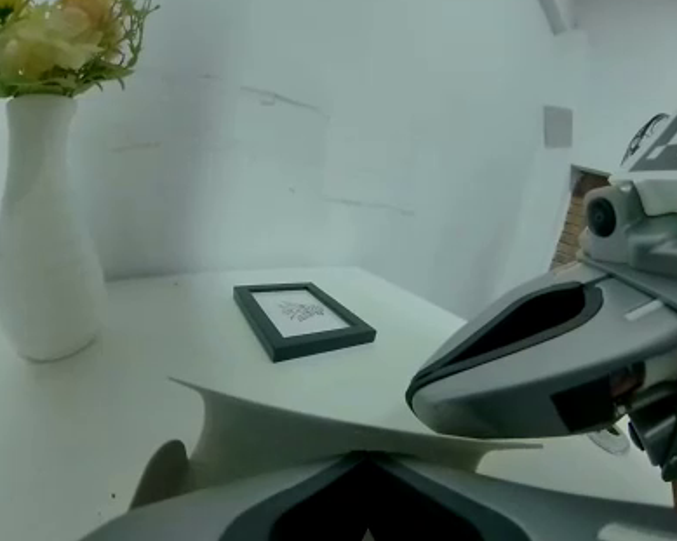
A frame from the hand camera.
### How far back from the lens is the surface at x=435, y=169, in cm? No need to be exact. Just the number.
68

### Quick one: depth of the surface at x=573, y=190, in cm? No need to be exact. Just the number.
120

### What's the as-the-crow-flies distance from the surface at x=303, y=336 to the surface at x=319, y=190, in cm? No need to be exact. Just the number.
34

### what's the real distance the surface at x=160, y=420 to the surface at x=573, y=190
Answer in cm. No need to be exact. Just the number.
189

### Looking at this photo, what's the depth of the surface at x=228, y=366, in cm? No need to be exact. Just the number.
19

### Is the surface at x=319, y=190 nearer the camera than the surface at x=183, y=127 is? True or false?
false

